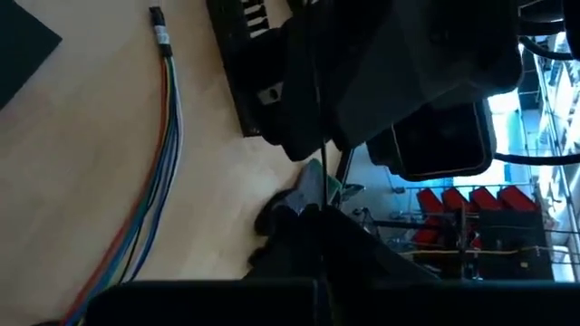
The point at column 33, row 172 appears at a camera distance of 20 cm.
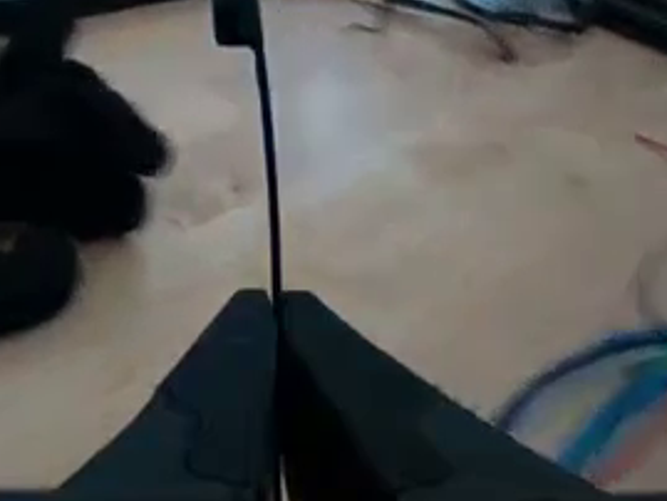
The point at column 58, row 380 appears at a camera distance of 22 cm.
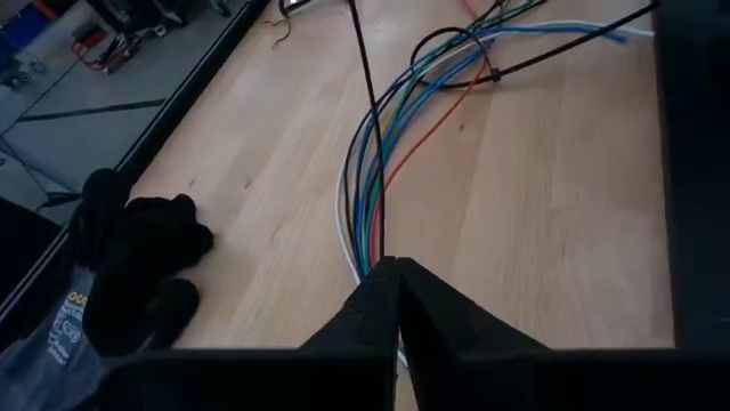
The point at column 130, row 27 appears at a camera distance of 318 cm.
